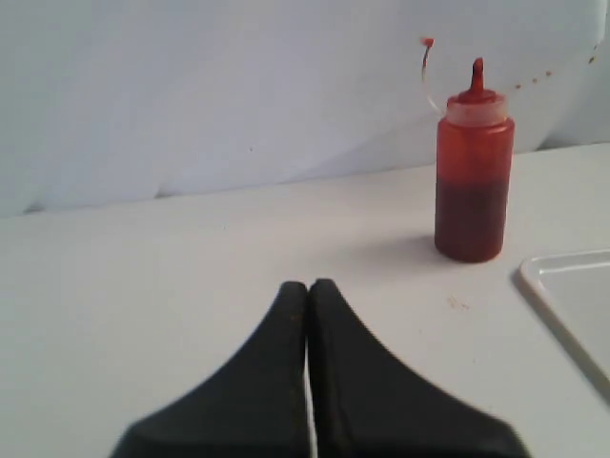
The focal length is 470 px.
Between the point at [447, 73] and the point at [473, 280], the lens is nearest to the point at [473, 280].
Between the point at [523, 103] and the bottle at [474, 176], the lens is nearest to the bottle at [474, 176].
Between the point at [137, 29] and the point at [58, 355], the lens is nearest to the point at [58, 355].
